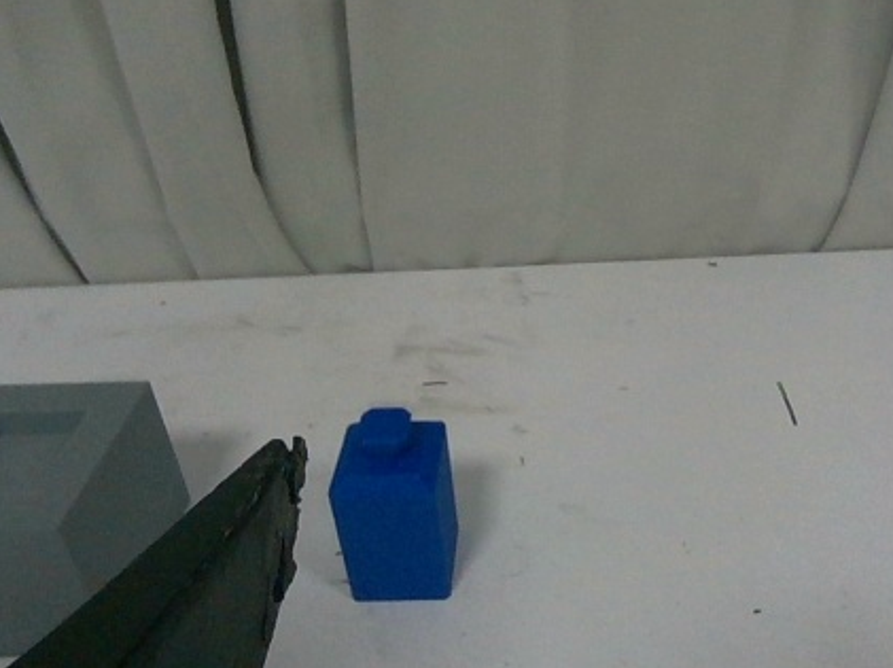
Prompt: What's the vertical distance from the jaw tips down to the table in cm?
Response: 25.8 cm

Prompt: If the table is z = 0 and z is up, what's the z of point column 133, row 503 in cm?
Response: 4.5 cm

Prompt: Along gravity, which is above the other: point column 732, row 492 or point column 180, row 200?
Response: point column 180, row 200

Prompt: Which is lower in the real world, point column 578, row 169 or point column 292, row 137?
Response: point column 578, row 169

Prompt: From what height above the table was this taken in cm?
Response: 32.9 cm

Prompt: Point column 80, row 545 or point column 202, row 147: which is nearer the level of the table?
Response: point column 80, row 545

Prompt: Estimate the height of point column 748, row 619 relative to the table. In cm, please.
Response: 0.0 cm

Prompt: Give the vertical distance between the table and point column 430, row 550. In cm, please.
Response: 3.5 cm

